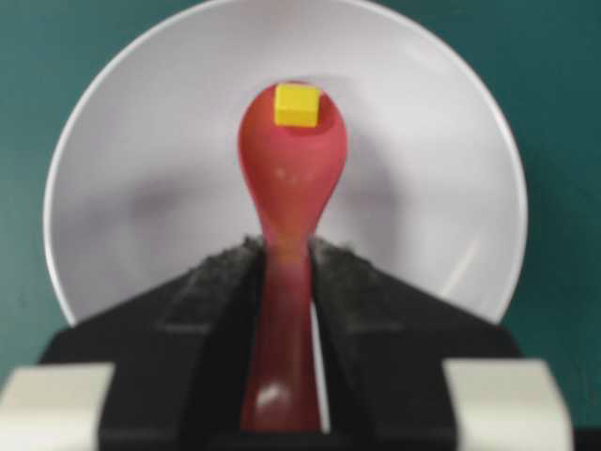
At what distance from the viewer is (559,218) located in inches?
10.33

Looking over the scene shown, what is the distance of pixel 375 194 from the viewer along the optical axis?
249mm

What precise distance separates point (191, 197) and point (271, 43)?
0.224ft

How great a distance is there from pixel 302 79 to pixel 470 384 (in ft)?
0.621

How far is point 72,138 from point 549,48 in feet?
0.717

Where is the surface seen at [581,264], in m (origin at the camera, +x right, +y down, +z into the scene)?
(0.119, 0.013, 0.255)

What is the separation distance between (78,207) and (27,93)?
0.357ft

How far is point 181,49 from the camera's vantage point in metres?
0.229

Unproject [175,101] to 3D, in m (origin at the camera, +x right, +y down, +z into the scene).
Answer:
(-0.047, -0.052, 0.238)

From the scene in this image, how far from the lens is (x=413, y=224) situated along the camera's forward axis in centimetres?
23.9

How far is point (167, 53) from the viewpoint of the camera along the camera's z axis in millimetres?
227

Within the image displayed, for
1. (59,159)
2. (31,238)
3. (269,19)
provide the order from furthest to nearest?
(31,238) → (269,19) → (59,159)

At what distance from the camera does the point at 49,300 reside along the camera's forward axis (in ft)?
0.841

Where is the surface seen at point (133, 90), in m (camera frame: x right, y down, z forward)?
(-0.060, -0.053, 0.226)

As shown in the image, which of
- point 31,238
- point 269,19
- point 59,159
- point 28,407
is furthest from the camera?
point 31,238

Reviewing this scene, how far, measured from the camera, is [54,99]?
0.284 meters

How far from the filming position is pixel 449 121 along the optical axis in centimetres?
22.8

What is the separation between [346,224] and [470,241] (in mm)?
53

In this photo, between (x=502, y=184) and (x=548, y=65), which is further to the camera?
(x=548, y=65)

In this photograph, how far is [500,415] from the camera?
0.071 metres

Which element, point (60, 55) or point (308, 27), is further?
point (60, 55)

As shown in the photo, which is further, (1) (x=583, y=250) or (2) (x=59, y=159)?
(1) (x=583, y=250)
